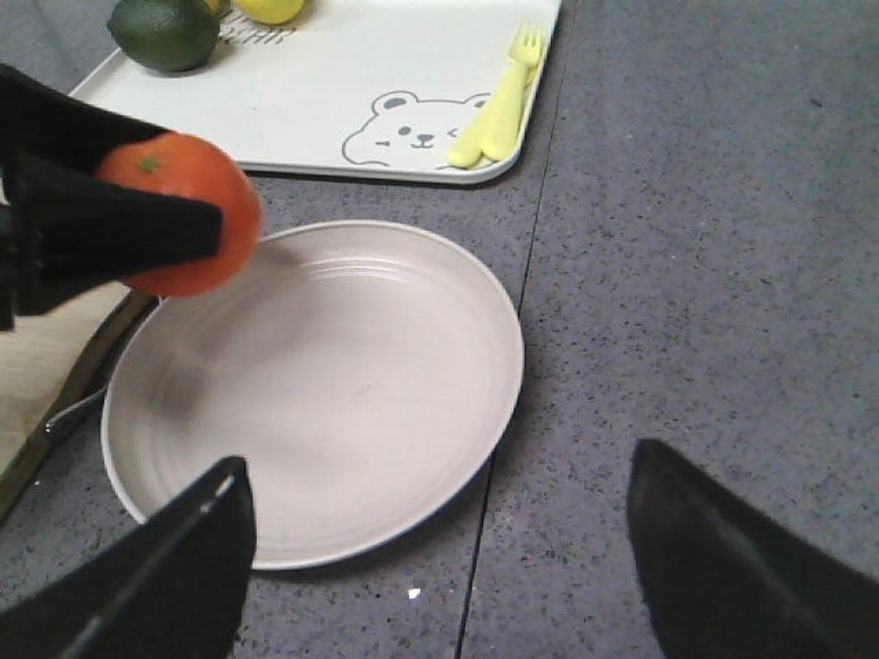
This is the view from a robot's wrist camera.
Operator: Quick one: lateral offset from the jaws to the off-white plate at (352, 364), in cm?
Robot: left 4.7cm
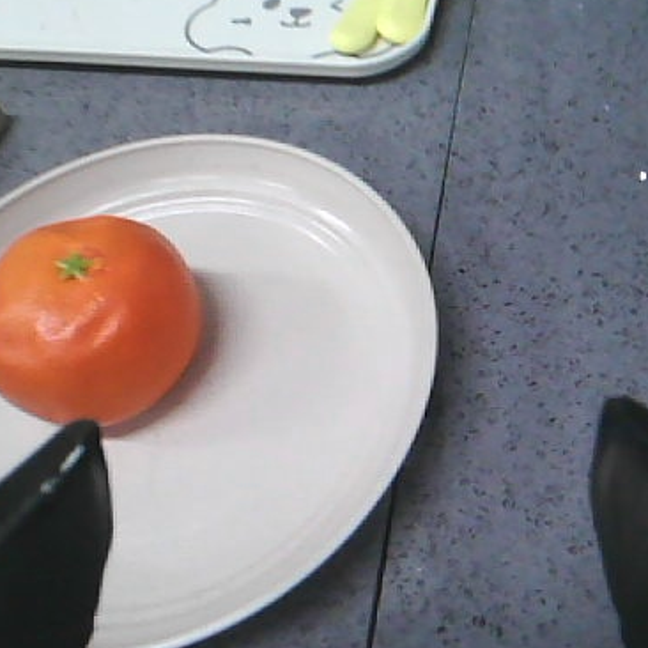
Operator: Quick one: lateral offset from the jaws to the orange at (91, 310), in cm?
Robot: left 8.2cm
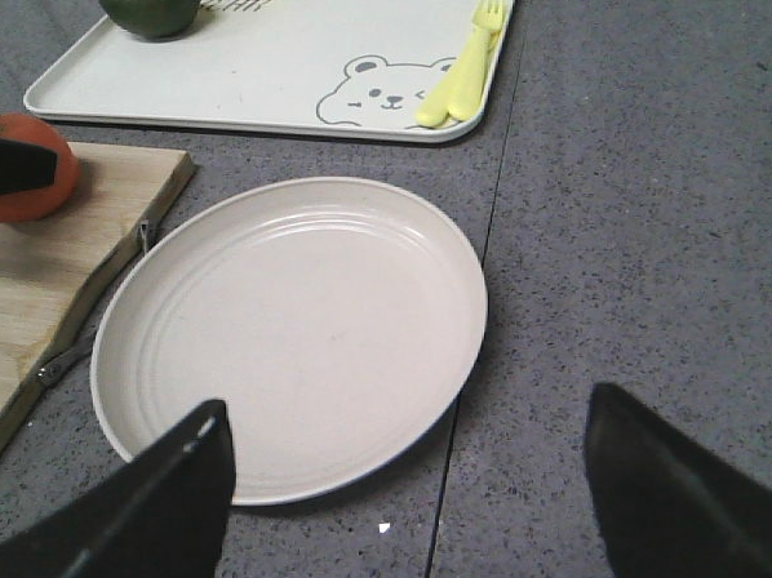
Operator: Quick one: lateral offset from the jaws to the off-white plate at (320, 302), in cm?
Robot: left 5.1cm
